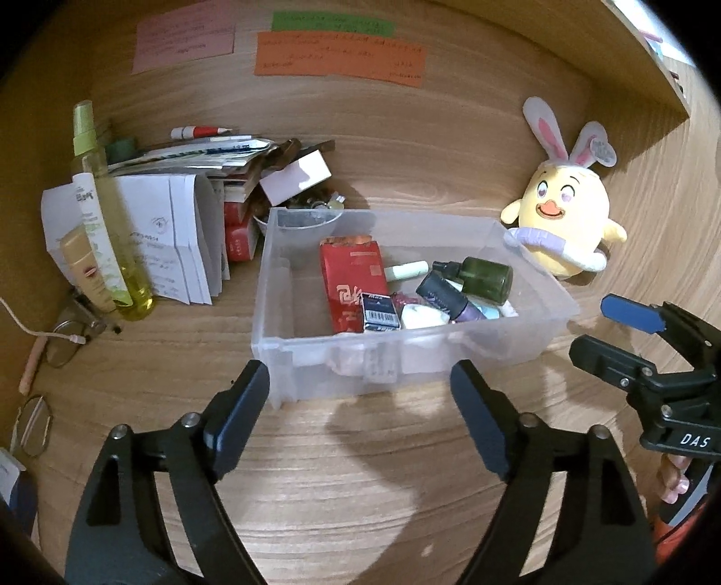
pixel (446, 107) rearward offset from pixel (477, 426): 22 cm
foreground pick, pixel (220, 77) vs pixel (568, 142): pixel (220, 77)
nearer of pixel (539, 158) and pixel (525, 279): pixel (525, 279)
